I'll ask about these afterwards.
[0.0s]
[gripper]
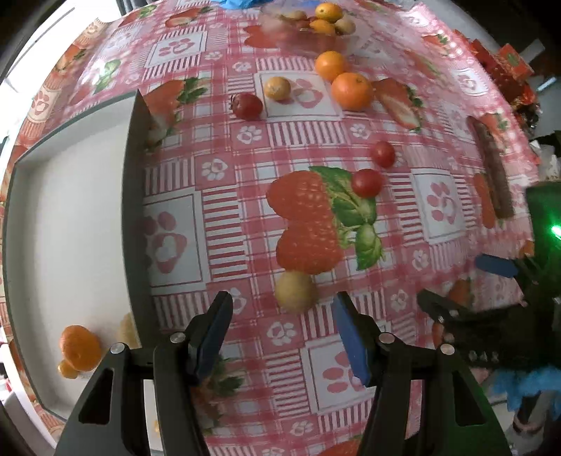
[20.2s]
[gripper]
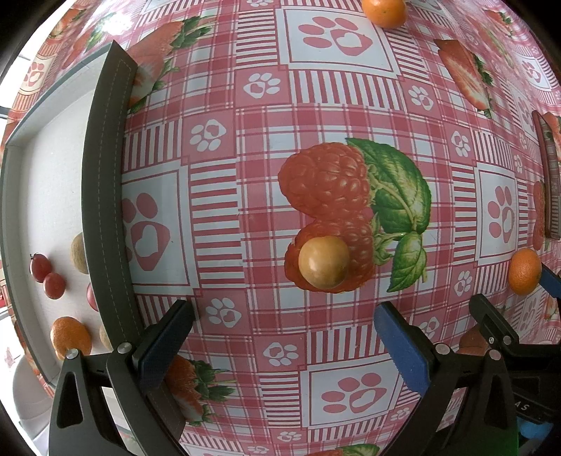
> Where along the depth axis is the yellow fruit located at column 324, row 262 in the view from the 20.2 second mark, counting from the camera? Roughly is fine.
In camera coordinates, the yellow fruit located at column 324, row 262 in the view from the 20.2 second mark has a depth of 0.09 meters.
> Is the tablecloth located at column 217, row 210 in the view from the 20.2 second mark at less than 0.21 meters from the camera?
yes
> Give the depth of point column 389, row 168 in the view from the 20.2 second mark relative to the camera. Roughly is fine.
The photo places point column 389, row 168 in the view from the 20.2 second mark at a depth of 0.10 meters.
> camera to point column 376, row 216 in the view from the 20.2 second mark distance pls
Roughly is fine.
Point column 376, row 216 in the view from the 20.2 second mark is at a depth of 0.10 meters.
